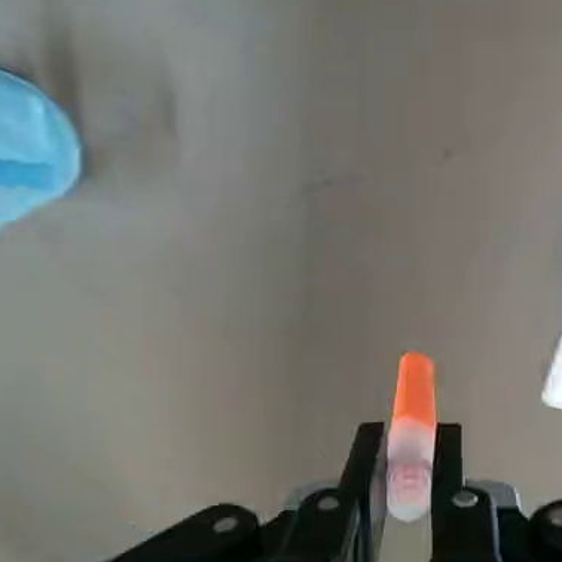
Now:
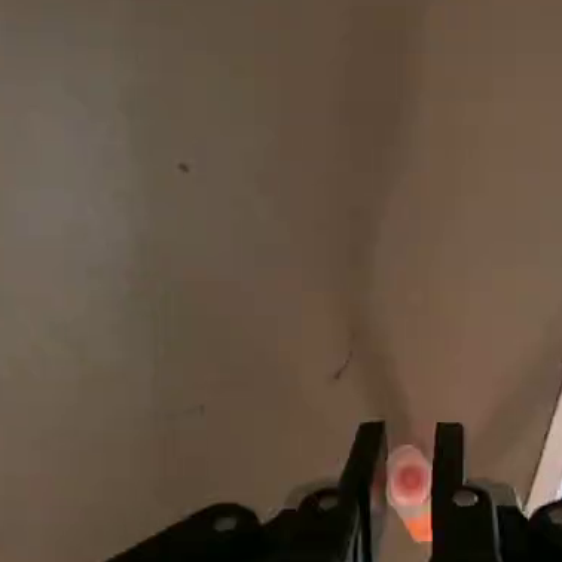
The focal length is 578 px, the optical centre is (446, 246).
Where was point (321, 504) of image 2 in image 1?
on the gripper
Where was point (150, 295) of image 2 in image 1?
[311, 81]
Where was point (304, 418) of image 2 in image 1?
[421, 186]
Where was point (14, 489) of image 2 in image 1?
[188, 254]
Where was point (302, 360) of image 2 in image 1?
[424, 135]
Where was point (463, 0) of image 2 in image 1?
out of view
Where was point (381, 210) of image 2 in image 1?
[496, 4]
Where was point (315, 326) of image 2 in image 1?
[437, 105]
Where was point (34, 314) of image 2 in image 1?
[219, 100]
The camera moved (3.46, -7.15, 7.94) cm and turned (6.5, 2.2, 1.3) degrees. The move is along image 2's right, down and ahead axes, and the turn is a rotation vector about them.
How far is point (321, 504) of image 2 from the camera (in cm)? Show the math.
In image 1: it moves with the camera, so can't triangulate
Estimated depth ~ 10.7 cm
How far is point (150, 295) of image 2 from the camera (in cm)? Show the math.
In image 1: (311, 81)
Lens distortion: small
Corrected for the turn = (311, 81) rotated by (-6.5, -2.2, -1.3) degrees = (288, 152)
Disparity in y = 152 - 295 = -143 px
Pixels from centre = 152 - 246 = -94 px
Depth = (focal length * move down - pixels from centre * move ahead) / disparity = (578 * (-7.15) - (-94) * 7.94) / (-143) = (-4132.7 - (-746.36)) / (-143) = -3386.34 / (-143) = 23.7 cm
